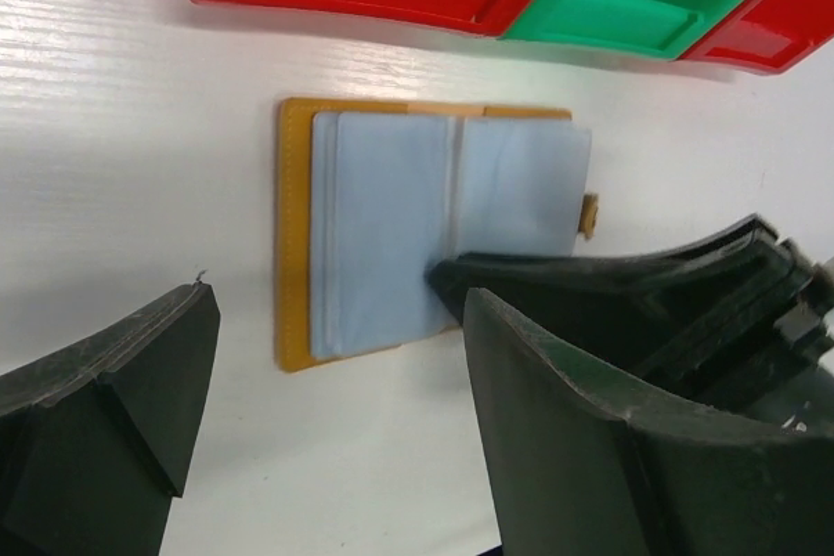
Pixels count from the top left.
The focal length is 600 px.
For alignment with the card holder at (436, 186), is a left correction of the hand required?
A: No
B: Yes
A
